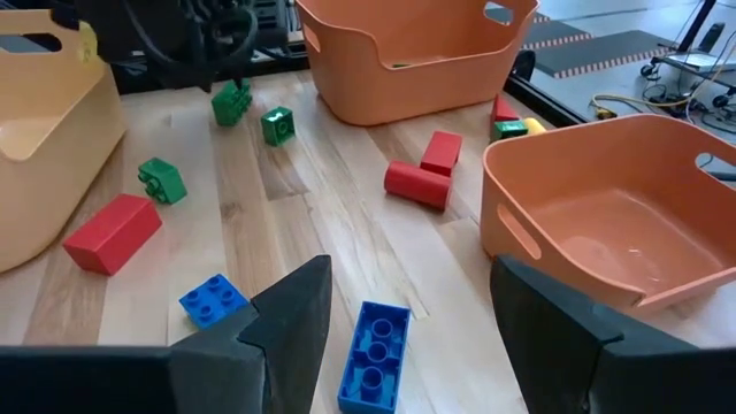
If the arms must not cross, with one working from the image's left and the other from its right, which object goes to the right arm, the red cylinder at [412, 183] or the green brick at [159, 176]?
the red cylinder
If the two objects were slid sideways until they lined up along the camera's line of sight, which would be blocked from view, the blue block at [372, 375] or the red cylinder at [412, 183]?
the red cylinder
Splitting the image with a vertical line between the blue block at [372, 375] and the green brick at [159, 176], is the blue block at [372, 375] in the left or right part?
right
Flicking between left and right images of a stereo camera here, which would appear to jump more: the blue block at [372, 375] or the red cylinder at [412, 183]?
the blue block
